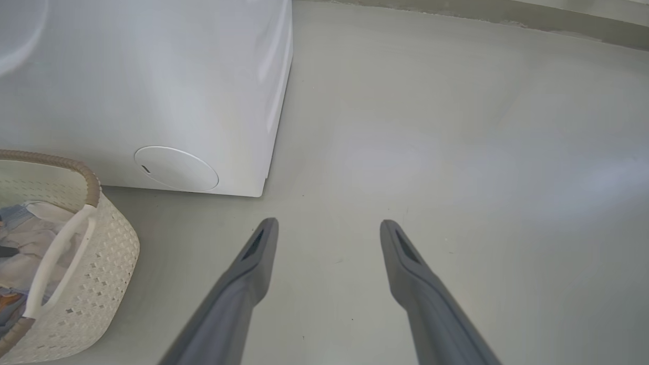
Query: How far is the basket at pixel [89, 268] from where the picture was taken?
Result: 253 mm
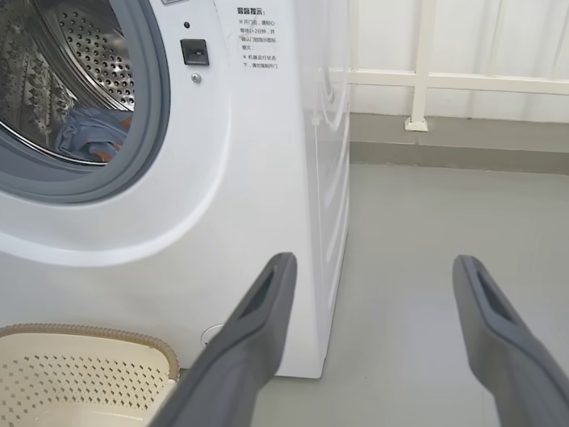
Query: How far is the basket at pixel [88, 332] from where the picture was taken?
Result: 541 mm
